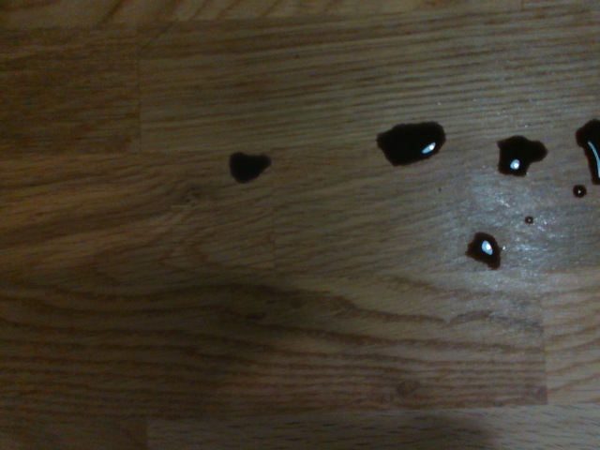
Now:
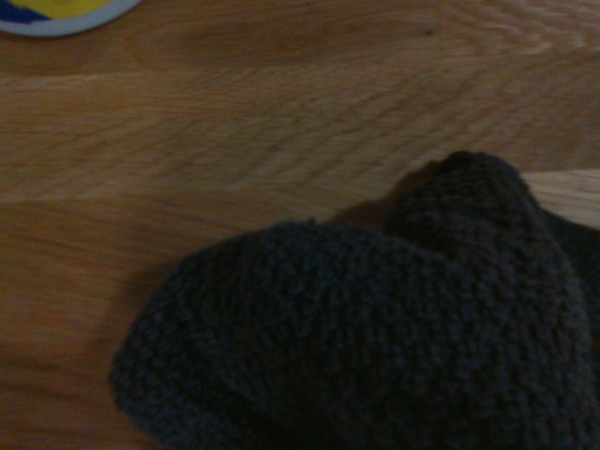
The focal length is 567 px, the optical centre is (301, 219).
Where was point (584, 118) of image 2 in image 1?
out of view
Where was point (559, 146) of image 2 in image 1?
out of view
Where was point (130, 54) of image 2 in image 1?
out of view
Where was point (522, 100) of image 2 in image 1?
out of view
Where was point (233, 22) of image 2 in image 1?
out of view
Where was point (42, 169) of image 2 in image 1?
out of view
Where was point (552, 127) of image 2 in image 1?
out of view
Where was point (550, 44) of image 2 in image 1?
out of view
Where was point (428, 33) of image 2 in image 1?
out of view
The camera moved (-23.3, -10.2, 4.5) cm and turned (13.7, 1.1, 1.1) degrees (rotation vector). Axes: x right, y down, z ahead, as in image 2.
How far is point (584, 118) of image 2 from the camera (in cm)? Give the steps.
Same point in image 1: out of view, so can't triangulate
Depth ≈ 22.1 cm
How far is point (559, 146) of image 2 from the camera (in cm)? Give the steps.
Same point in image 1: out of view, so can't triangulate
Depth ≈ 21.8 cm
